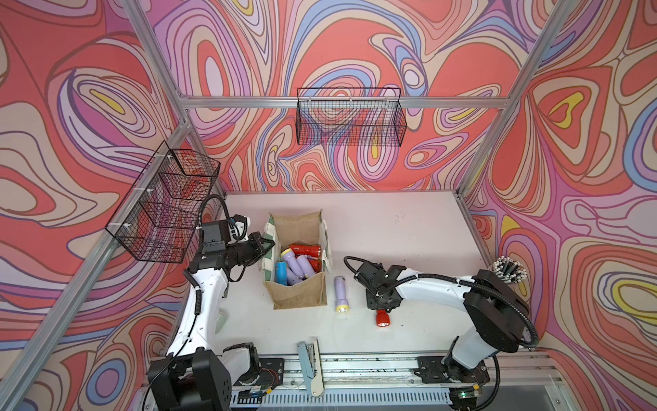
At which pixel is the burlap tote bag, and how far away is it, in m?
(295, 269), 0.897 m
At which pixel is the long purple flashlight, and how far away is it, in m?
(301, 263), 0.886 m
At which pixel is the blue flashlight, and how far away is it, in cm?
(281, 271), 85.6 cm
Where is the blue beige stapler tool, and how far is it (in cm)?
(310, 353), 76.2 cm
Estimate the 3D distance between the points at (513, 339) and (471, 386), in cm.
41.4
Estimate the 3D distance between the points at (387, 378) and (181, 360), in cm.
58.4
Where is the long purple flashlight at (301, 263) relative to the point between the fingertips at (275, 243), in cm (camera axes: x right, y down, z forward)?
7.3, 8.0, 9.2
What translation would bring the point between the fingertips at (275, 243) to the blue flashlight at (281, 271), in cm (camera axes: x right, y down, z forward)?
0.6, 10.1, 6.1
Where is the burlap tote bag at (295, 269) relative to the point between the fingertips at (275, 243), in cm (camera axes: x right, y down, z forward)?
5.1, 10.1, 10.2
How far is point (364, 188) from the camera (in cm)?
126.2
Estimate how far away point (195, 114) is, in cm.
95.4
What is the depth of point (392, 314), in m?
0.862
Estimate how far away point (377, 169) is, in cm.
116.8
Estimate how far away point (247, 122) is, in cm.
98.5
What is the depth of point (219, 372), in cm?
41.9
